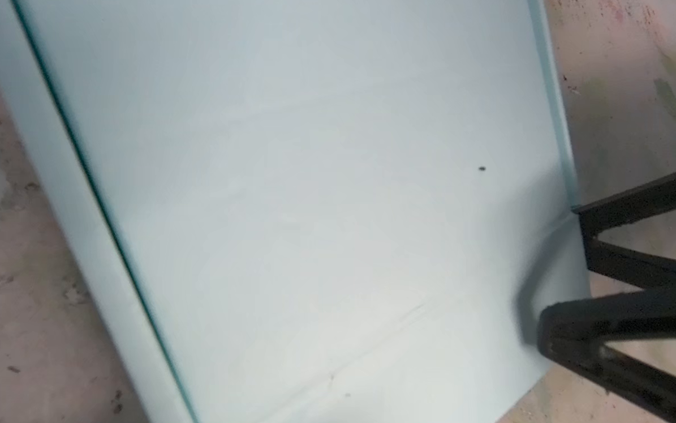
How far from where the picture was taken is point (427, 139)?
4.25 inches

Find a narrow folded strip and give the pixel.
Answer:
[76,225]

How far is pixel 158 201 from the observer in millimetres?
66

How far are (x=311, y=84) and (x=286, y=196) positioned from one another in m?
0.03

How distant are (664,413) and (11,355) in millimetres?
169

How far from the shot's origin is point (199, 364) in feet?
0.21

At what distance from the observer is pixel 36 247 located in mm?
95

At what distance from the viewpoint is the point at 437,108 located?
112mm

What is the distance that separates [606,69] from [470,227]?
244mm

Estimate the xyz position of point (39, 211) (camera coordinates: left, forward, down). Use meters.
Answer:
(0.081, 0.098, 0.000)

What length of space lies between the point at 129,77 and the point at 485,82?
0.10 meters

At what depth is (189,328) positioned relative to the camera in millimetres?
65

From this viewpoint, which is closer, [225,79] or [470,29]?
[225,79]

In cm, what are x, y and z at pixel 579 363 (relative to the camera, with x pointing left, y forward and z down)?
(-6.9, 11.0, 4.1)

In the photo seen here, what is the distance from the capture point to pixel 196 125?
7.2cm

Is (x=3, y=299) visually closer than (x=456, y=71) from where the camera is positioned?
Yes

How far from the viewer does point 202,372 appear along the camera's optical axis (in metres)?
0.07
